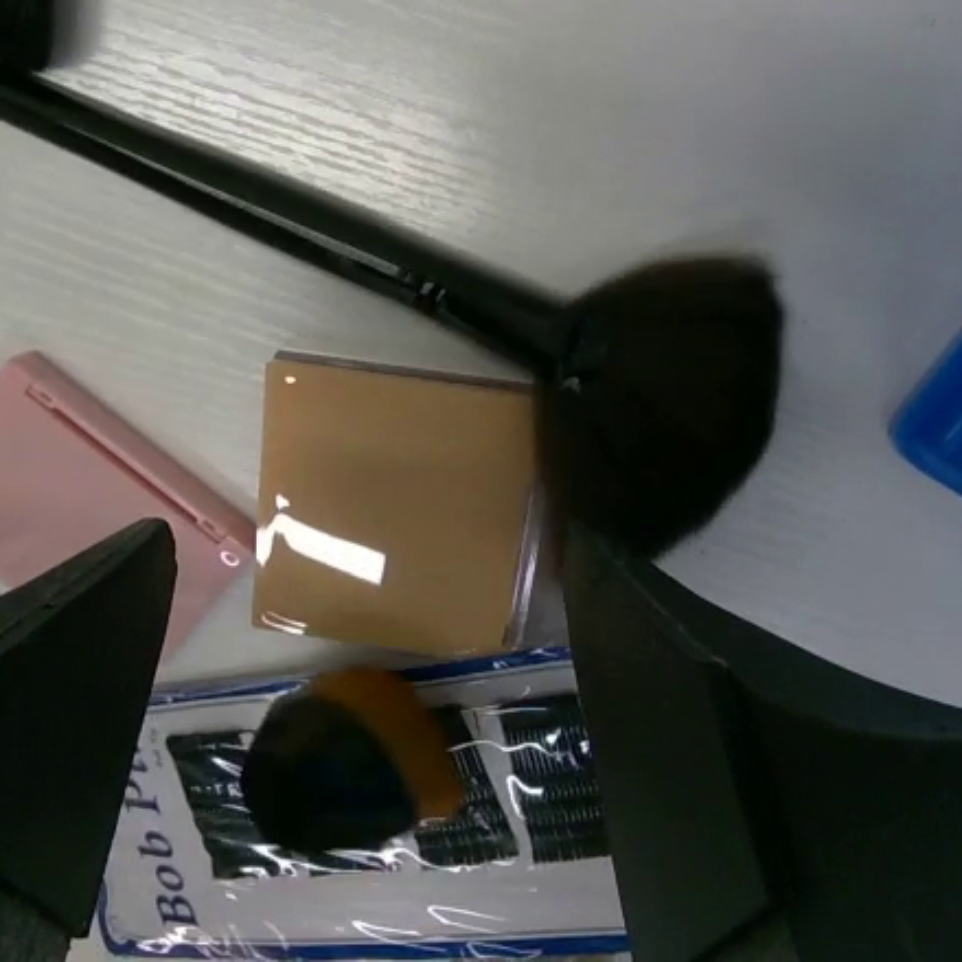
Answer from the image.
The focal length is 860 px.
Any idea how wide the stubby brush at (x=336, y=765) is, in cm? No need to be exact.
5 cm
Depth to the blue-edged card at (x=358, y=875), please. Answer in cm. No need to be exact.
22 cm
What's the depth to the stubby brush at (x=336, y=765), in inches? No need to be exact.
8 in
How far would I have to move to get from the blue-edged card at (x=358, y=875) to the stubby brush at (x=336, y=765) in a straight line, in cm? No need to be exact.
5 cm
